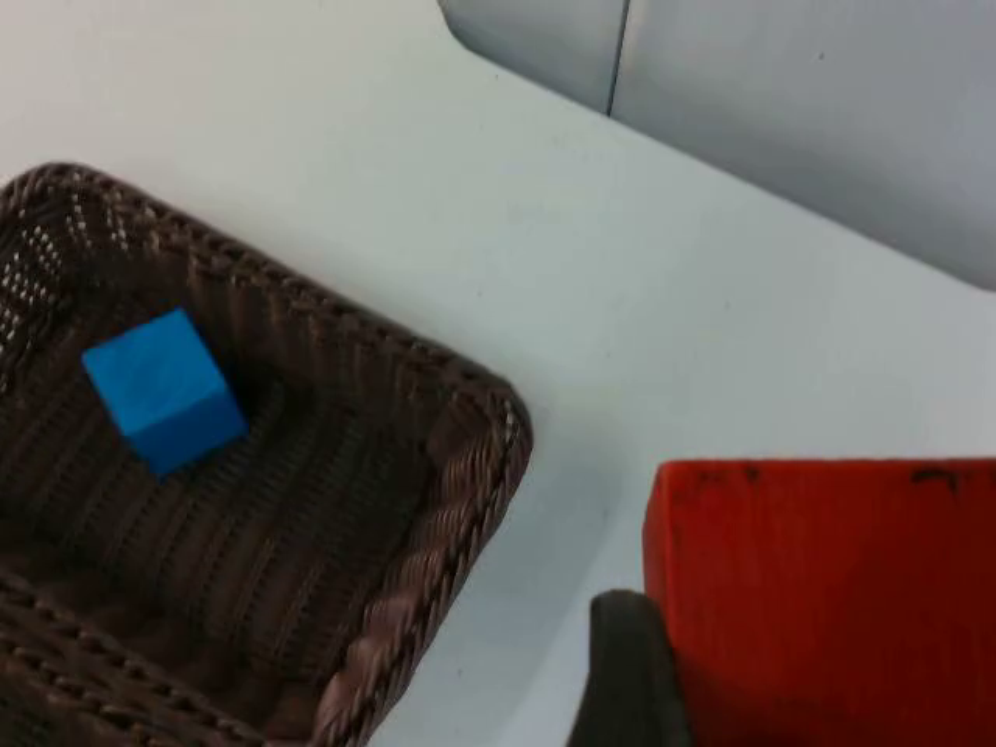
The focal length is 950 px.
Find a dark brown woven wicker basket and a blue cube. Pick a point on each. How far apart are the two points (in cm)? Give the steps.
Dark brown woven wicker basket: at (257, 598), depth ≈ 44.5 cm
Blue cube: at (161, 385), depth ≈ 42.9 cm
Offset in the image plane ≈ 10.7 cm
Depth offset = 44.5 − 42.9 = 1.6 cm
Distance = √(offset in the image plane² + depth offset²) = √(10.7² + 1.6²) = 10.8 cm
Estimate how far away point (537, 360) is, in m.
0.51
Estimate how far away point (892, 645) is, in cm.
10.4
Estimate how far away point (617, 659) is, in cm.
9.6
